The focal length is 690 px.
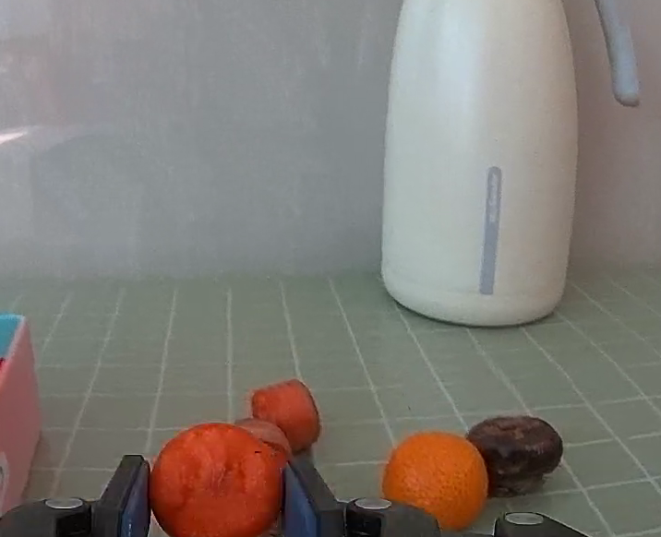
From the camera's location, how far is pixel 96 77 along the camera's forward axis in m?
0.48

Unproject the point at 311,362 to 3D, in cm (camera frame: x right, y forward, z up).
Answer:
(-1.0, 38.3, -5.2)

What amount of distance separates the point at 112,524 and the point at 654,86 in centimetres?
57.0

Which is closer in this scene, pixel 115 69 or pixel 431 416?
pixel 431 416

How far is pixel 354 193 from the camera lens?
528 millimetres

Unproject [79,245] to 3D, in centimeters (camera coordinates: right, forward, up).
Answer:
(-19.4, 51.3, 1.9)

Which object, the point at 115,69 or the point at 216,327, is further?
the point at 115,69

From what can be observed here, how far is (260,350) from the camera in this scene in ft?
1.29

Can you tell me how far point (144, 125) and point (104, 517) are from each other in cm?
43.2

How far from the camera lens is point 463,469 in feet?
0.78

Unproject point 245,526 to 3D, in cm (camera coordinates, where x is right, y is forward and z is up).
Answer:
(-1.6, 13.0, -5.1)

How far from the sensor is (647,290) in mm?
501

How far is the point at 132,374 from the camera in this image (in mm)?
360

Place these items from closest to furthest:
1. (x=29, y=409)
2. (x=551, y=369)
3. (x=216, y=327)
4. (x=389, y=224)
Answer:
(x=29, y=409) < (x=551, y=369) < (x=216, y=327) < (x=389, y=224)

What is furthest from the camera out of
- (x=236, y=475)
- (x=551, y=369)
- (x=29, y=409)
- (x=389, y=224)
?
(x=389, y=224)

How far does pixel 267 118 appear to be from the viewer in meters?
0.51

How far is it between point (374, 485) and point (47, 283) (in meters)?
0.35

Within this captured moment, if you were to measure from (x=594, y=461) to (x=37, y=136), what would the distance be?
1.436ft

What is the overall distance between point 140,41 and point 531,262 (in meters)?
0.31

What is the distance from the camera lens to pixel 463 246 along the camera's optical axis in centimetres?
41.5

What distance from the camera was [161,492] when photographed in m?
0.13

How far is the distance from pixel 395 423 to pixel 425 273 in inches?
5.28

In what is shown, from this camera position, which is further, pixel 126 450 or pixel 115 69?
pixel 115 69
